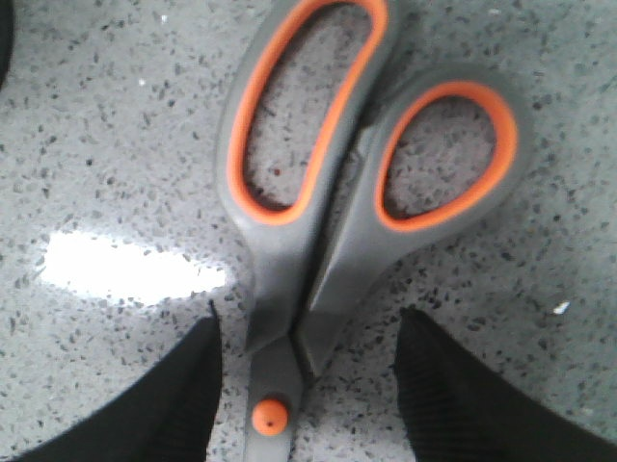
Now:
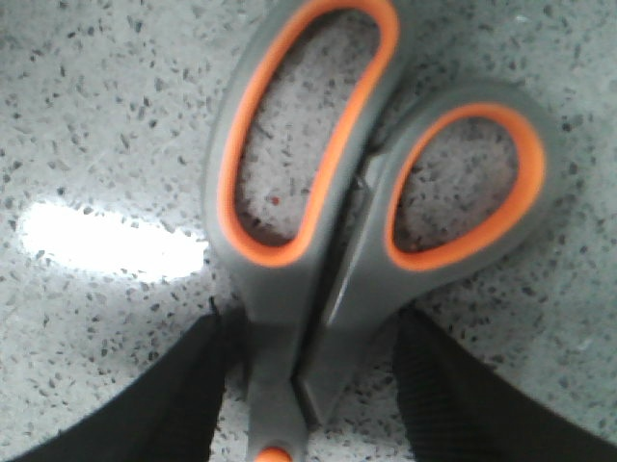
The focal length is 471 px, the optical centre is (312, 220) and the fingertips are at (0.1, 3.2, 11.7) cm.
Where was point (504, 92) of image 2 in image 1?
[480, 73]
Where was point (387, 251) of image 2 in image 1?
[377, 214]
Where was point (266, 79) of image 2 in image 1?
[270, 62]
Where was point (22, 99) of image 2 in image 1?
[60, 82]
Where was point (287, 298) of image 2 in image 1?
[287, 256]
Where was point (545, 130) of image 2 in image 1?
[518, 107]
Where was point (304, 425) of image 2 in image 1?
[300, 379]
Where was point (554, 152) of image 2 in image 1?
[527, 127]
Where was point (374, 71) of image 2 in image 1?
[364, 53]
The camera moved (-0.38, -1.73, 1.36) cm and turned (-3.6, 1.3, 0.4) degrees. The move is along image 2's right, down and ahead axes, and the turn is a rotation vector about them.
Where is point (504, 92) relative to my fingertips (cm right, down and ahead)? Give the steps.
Match in image 1: (480, 73)
Lens distortion: small
Without the rotation = (480, 73) rotated by (3.6, -1.3, -0.4) degrees = (470, 40)
Shift in y = 40 - 92 = -52 px
Pixels from centre = 40 - 220 = -180 px
Depth = (focal length * move down - pixels from centre * move ahead) / shift = (471 * (-1.73) - (-180) * 1.36) / (-52) = (-814.83 - (-244.8)) / (-52) = -570.03 / (-52) = 11.0 cm
Right of the camera = (x - centre x) * depth / focal length = (504 - 312) * 11.0 / 471 = 4.5 cm
Down from the camera = (y - centre y) * depth / focal length = (92 - 220) * 11.0 / 471 = -3.0 cm
Offset = (right, down, depth) - fingertips = (4.5, -3.0, 11.0) - (0.1, 3.2, 11.7) = (4.4, -6.2, -0.7) cm
Is that point where the fingertips would close? no
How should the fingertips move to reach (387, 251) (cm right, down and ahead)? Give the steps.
Match in image 1: (377, 214)
Lens distortion: small
Without the rotation = (377, 214) rotated by (3.6, -1.3, -0.4) degrees = (366, 184)
Shift in y = 184 - 251 = -67 px
Pixels from centre = 184 - 220 = -36 px
Depth = (focal length * move down - pixels from centre * move ahead) / shift = (471 * (-1.73) - (-36) * 1.36) / (-67) = (-814.83 - (-48.96)) / (-67) = -765.87 / (-67) = 11.4 cm
Right of the camera = (x - centre x) * depth / focal length = (387 - 312) * 11.4 / 471 = 1.8 cm
Down from the camera = (y - centre y) * depth / focal length = (251 - 220) * 11.4 / 471 = 0.8 cm
Offset = (right, down, depth) - fingertips = (1.8, 0.8, 11.4) - (0.1, 3.2, 11.7) = (1.7, -2.4, -0.3) cm
Is that point where the fingertips would close? no
